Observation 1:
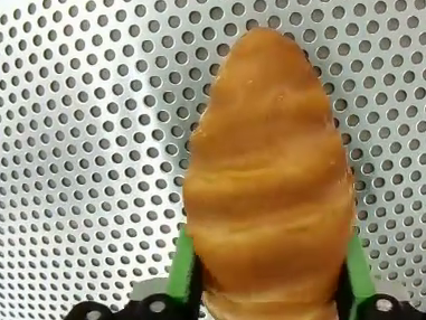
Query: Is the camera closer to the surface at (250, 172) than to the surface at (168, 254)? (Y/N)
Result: Y
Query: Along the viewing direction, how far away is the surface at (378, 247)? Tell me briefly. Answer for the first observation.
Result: 16.5 centimetres from the camera.
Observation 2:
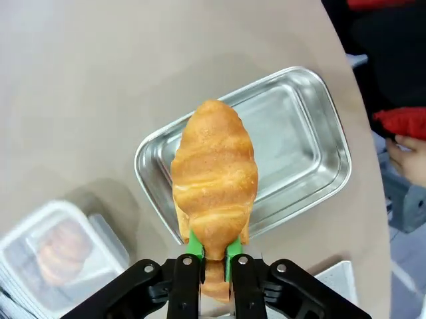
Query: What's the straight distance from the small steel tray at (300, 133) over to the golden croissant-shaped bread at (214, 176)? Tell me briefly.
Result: Roughly 16.5 centimetres.
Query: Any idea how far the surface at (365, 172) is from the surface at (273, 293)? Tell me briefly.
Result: roughly 24.8 centimetres
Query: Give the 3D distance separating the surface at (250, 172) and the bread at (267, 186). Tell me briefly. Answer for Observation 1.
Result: Estimated: 0.7 centimetres.
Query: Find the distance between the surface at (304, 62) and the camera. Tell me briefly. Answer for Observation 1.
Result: Estimated at 12.2 centimetres.
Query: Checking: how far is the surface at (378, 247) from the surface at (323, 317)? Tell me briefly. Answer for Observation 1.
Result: ~5.5 centimetres
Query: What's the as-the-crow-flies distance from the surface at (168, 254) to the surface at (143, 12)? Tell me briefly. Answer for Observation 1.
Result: 10.4 centimetres
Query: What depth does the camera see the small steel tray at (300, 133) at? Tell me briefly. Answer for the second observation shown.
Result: I'd say 24.7 centimetres.
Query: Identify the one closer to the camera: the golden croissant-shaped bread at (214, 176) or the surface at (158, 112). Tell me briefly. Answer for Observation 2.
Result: The golden croissant-shaped bread at (214, 176) is in front.
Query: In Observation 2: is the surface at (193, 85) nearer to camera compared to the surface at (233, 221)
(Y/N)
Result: N
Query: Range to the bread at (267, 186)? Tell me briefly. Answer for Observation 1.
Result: Somewhere near 11.5 centimetres.
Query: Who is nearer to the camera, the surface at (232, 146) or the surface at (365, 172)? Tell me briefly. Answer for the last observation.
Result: Looks like the surface at (232, 146).
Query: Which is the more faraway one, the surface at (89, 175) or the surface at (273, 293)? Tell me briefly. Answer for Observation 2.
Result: The more distant is the surface at (89, 175).
